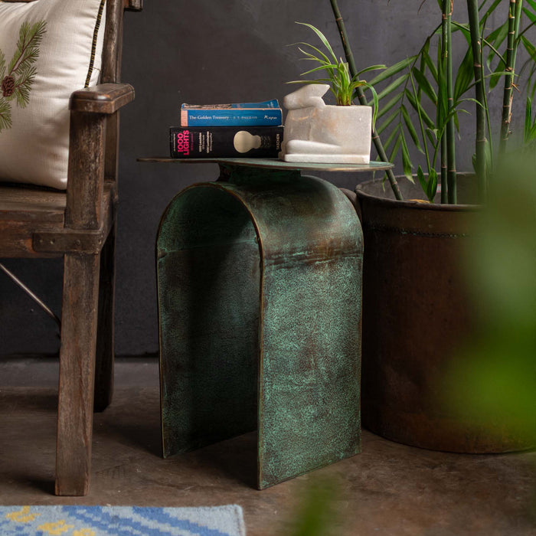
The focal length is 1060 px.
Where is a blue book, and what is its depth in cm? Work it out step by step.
Location: (232, 114)
Opposite edges: (181, 116), (282, 113)
Size in pixels = √((282 - 181)² + (116 - 113)²) = 101 px
Physical size ≈ 17.7 cm
Distance from the camera = focal length · physical size / size in pixels = 1060 · 17.7 / 101 = 185.8 cm
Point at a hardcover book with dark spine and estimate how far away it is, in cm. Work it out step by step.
Location: (225, 142)
Opposite edges: (170, 142), (282, 141)
Size in pixels = √((282 - 170)² + (142 - 141)²) = 112 px
Physical size ≈ 19.4 cm
Distance from the camera = focal length · physical size / size in pixels = 1060 · 19.4 / 112 = 183.6 cm
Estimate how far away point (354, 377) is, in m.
1.902
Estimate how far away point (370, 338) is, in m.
2.003
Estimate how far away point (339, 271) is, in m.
1.847
